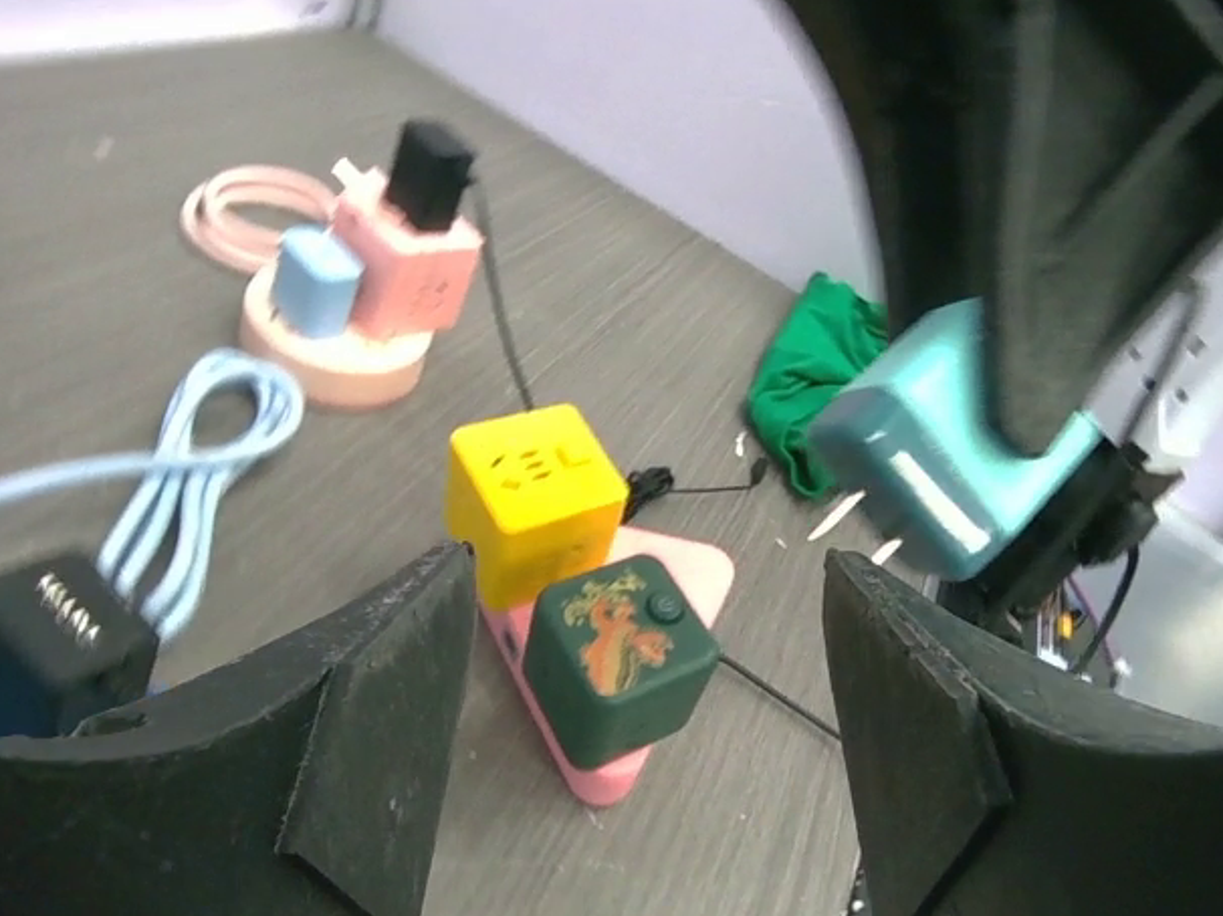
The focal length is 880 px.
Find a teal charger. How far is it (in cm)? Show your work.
Position in the image: (909, 444)
Endpoints: (877, 363), (1028, 522)
Apparent size = sqrt((1028 - 877)^2 + (522 - 363)^2) = 219 px
True size: about 4.2 cm
Distance = focal length * true size / apparent size = 880 * 4.2 / 219 = 16.9 cm
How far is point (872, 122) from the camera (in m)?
0.19
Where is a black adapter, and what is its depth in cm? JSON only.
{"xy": [59, 646], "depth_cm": 19.0}
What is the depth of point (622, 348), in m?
0.64
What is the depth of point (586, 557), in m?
0.39
